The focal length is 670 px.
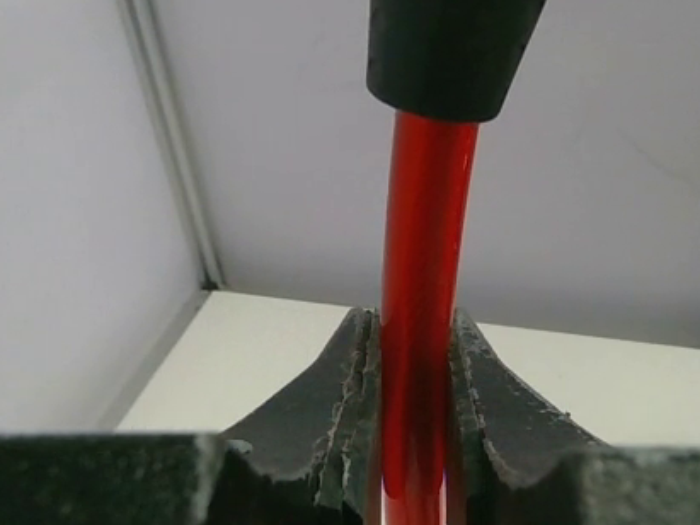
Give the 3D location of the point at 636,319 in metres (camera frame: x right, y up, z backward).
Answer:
(0.356, -0.071, -0.803)

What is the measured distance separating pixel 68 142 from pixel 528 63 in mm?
464

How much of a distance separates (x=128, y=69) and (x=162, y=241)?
0.213 m

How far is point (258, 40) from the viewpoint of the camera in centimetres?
72.8

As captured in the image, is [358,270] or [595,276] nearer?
[595,276]

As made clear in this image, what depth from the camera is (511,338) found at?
0.790 m

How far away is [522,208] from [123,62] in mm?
471

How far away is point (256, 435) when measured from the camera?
0.261 feet

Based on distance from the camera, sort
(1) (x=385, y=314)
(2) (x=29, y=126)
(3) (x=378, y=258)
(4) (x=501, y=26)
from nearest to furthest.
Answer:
1. (4) (x=501, y=26)
2. (1) (x=385, y=314)
3. (2) (x=29, y=126)
4. (3) (x=378, y=258)

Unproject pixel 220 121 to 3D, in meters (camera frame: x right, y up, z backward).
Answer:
(-0.152, 0.167, -0.806)

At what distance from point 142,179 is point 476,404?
30.36 inches

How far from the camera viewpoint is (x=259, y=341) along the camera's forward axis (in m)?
0.834

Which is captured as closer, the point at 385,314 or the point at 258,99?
the point at 385,314

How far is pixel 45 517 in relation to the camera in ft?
0.112

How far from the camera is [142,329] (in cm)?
83.9

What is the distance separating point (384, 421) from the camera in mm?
117

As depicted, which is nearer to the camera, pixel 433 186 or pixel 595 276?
pixel 433 186

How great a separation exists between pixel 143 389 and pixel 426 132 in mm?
767

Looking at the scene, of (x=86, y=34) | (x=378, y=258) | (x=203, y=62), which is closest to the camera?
(x=86, y=34)

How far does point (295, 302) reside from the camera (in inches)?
34.91

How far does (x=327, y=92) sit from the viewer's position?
741 mm

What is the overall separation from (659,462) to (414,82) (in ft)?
0.206

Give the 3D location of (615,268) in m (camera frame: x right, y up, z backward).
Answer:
(0.315, -0.007, -0.766)
